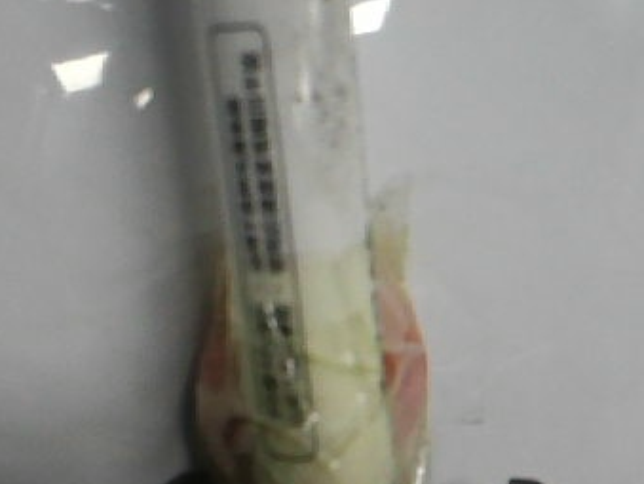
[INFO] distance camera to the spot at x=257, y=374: 9.3 cm
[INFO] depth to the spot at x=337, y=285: 9.1 cm
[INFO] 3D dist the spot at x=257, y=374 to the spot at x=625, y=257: 6.5 cm
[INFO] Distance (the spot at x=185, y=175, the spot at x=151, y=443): 3.3 cm
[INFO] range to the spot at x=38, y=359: 10.7 cm
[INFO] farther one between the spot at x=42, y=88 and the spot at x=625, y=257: The spot at x=625, y=257
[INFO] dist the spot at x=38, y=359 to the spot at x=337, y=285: 3.8 cm
